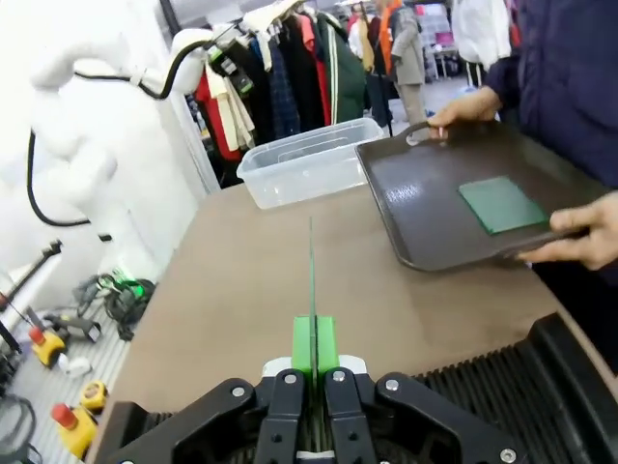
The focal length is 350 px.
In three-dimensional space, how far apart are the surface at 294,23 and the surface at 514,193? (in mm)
1694 millimeters.
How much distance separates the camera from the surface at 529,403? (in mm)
236 millimeters.
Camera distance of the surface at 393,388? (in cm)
10.1 centimeters.
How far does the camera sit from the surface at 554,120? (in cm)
36.5 centimeters.
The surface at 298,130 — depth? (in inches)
72.0 inches.
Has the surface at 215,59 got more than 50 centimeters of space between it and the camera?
Yes.
